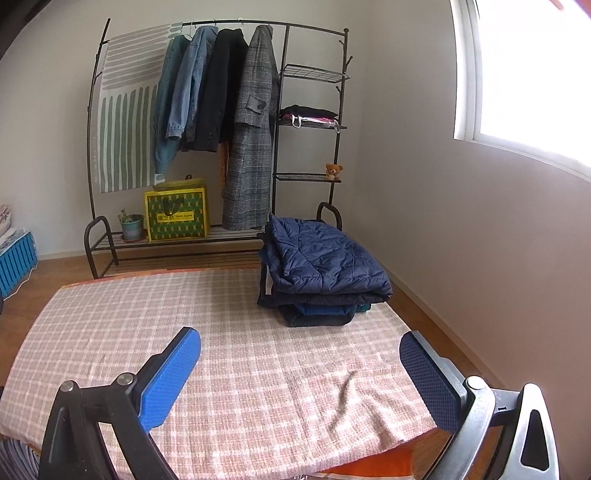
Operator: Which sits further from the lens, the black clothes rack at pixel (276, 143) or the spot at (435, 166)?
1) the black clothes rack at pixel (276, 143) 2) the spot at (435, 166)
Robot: 1) the black clothes rack at pixel (276, 143)
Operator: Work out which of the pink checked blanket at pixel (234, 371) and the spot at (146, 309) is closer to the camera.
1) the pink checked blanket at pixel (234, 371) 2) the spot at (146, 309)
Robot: 1) the pink checked blanket at pixel (234, 371)
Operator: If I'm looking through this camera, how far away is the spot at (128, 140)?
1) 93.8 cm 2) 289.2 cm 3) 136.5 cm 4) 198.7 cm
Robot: 1) 93.8 cm
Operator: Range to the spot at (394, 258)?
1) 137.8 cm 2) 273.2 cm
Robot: 1) 137.8 cm
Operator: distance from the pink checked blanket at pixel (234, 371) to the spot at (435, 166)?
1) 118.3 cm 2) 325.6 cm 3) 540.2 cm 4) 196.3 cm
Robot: 1) 118.3 cm
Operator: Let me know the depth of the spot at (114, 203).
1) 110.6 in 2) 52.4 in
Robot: 2) 52.4 in
